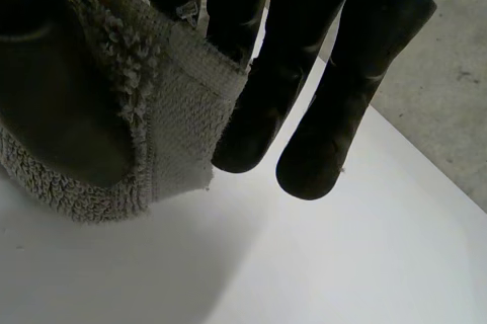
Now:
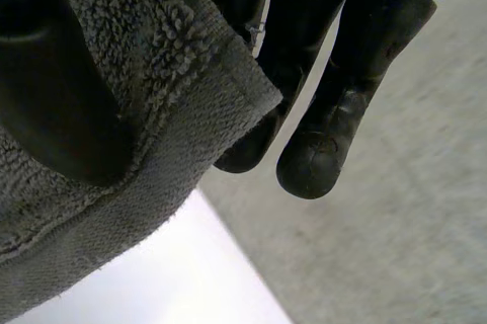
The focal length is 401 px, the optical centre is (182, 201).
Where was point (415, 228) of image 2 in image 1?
out of view
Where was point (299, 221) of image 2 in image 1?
[462, 57]
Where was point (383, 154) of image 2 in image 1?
out of view
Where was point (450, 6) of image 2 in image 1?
out of view
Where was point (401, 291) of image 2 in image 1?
out of view
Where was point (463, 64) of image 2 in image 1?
out of view
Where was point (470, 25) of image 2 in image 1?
out of view
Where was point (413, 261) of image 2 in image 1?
out of view
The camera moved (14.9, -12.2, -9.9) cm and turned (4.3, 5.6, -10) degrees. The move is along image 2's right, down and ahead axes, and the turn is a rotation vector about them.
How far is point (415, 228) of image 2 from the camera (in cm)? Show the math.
Same point in image 1: out of view, so can't triangulate
Depth by eye ≈ 59.6 cm
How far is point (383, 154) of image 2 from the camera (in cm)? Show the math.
Same point in image 1: out of view, so can't triangulate
Depth by eye ≈ 59.5 cm
